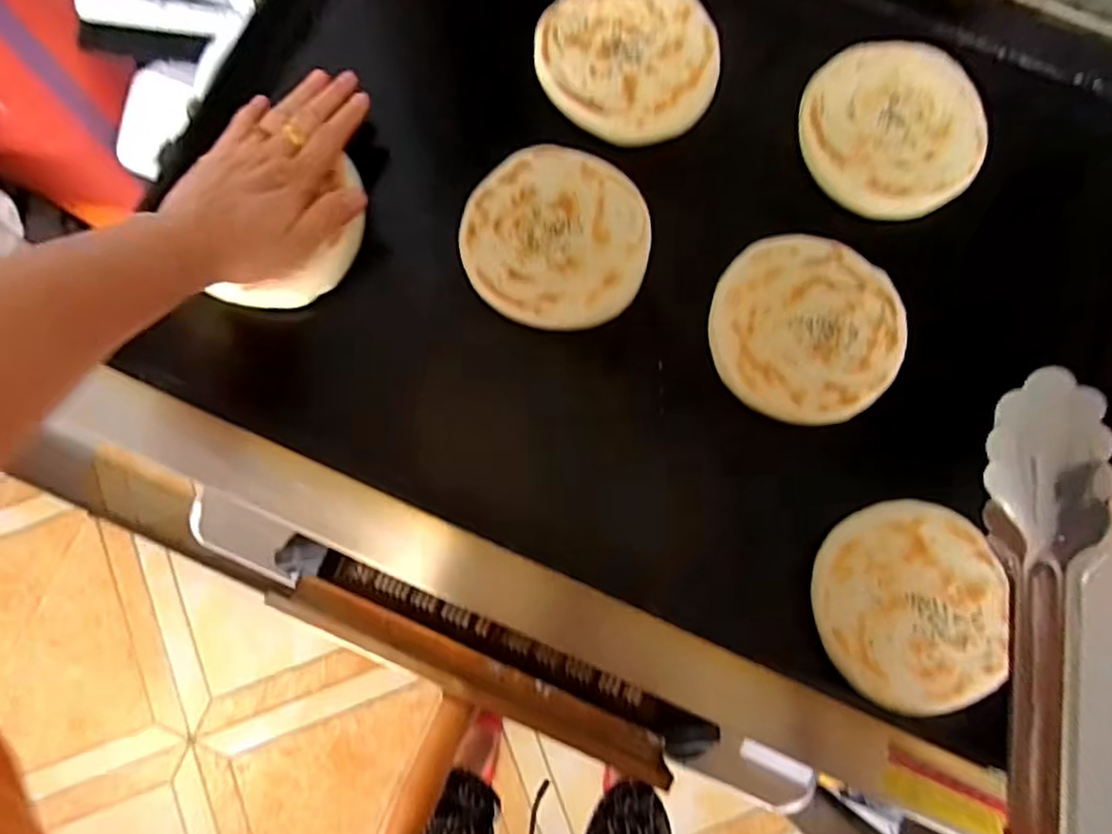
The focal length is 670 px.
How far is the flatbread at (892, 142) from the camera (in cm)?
46.6
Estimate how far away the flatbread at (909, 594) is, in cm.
42.0
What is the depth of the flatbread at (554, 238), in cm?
45.8
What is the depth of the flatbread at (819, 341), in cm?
44.7
